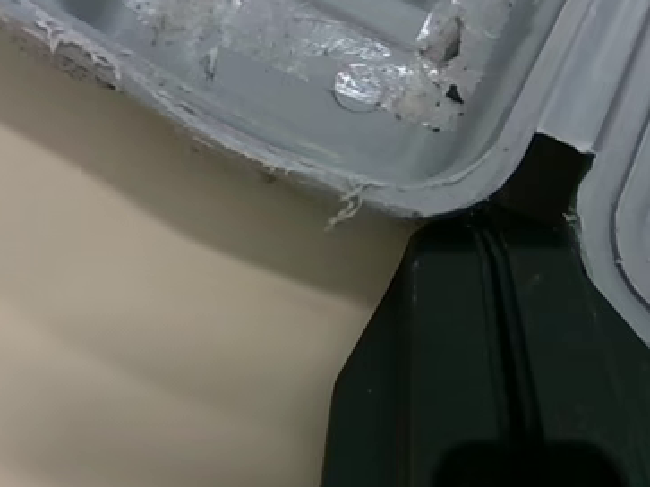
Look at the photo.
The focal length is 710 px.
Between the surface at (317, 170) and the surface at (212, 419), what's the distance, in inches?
Around 1.7 in.
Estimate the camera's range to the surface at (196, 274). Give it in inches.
Around 4.3 in.
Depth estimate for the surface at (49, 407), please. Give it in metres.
Around 0.106 m.
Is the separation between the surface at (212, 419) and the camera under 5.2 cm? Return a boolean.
False
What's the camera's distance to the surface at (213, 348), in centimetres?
Around 10.6 cm.
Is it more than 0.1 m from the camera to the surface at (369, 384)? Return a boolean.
False
